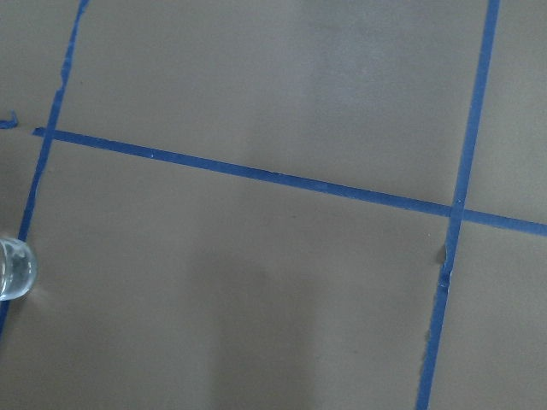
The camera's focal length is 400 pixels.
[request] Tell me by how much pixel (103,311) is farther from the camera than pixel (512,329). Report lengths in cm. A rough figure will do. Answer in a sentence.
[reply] It's 7 cm farther away.
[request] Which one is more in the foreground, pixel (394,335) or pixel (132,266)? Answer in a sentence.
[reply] Pixel (394,335) is in front.
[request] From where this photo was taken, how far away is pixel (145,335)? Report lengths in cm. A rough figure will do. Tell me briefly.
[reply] Somewhere near 39 cm.
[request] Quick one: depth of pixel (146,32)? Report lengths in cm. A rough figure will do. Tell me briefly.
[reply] Around 43 cm.
